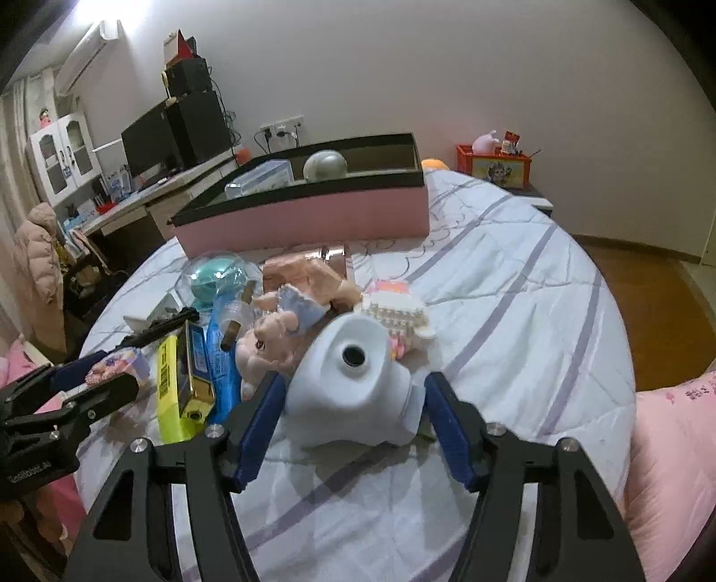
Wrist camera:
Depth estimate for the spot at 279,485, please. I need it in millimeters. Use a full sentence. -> From where the picture was taken, the spot at 279,485 is about 100 millimeters away.
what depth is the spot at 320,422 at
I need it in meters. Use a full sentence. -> The spot at 320,422 has a depth from the camera of 0.095 meters.
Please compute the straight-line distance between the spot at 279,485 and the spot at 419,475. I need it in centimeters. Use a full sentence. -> The distance of the spot at 279,485 from the spot at 419,475 is about 6.1 centimeters.
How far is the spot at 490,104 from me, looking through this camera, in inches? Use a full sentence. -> The distance between the lens and the spot at 490,104 is 35.4 inches.
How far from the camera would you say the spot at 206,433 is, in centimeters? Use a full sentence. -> The distance from the camera to the spot at 206,433 is 7.1 centimeters.
